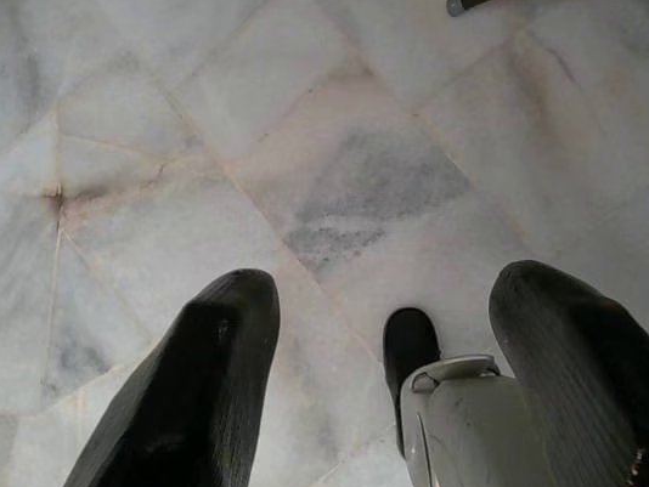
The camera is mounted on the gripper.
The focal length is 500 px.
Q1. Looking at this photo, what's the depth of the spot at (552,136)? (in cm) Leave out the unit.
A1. 67.1

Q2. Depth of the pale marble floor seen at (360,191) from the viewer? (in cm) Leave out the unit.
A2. 69.4

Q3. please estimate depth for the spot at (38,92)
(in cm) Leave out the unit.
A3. 78.7

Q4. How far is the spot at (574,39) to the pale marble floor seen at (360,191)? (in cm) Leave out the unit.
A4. 37.4

